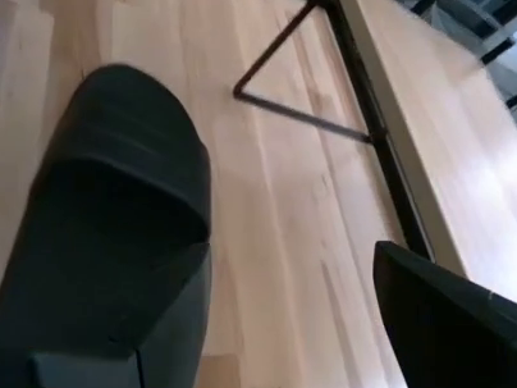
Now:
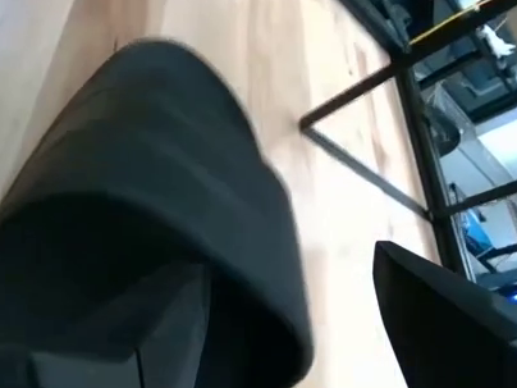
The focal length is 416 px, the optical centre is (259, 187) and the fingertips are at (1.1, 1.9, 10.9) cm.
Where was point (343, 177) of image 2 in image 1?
[279, 125]
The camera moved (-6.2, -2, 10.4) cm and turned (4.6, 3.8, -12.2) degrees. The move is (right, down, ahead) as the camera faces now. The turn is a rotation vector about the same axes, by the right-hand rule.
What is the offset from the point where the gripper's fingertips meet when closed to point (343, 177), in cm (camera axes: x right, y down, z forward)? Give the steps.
In image 1: (279, 125)
Lens distortion: small
Without the rotation = (279, 125) rotated by (-4.6, -3.8, 12.2) degrees = (261, 161)
Parallax in x = 261 - 343 = -82 px
Pixels from centre = 261 - 259 = 2 px
Depth = (focal length * move right - pixels from centre * move ahead) / parallax = (416 * (-6.2) - 2 * 10.4) / (-82) = (-2579.2 - 20.8) / (-82) = -2600 / (-82) = 31.7 cm
Right of the camera = (x - centre x) * depth / focal length = (343 - 259) * 31.7 / 416 = 6.4 cm
Down from the camera = (y - centre y) * depth / focal length = (177 - 187) * 31.7 / 416 = -0.8 cm
Offset = (right, down, depth) - fingertips = (6.4, -0.8, 31.7) - (1.1, 1.9, 10.9) = (5.3, -2.7, 20.8) cm
Would the fingertips close on that exact spot? no
